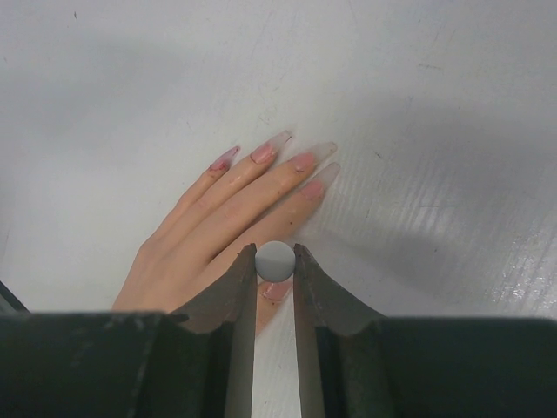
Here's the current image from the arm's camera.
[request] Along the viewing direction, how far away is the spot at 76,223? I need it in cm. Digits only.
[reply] 28.1
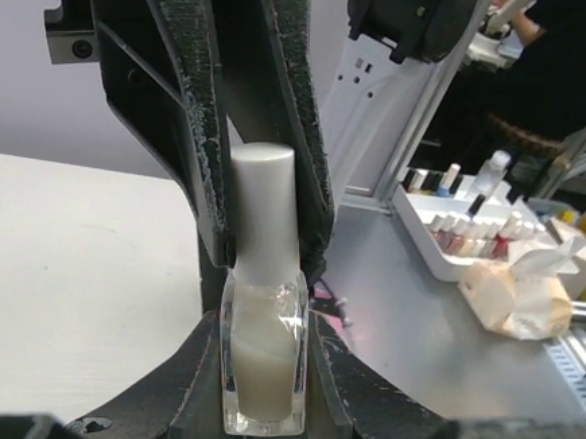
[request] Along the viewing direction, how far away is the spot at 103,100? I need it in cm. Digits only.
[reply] 77.8
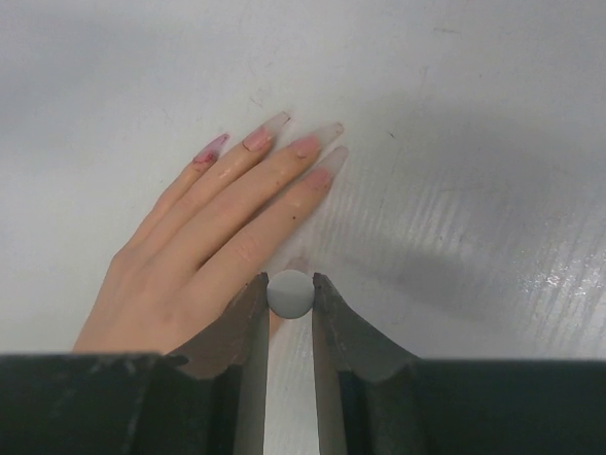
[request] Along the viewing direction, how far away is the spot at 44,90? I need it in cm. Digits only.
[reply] 26.2
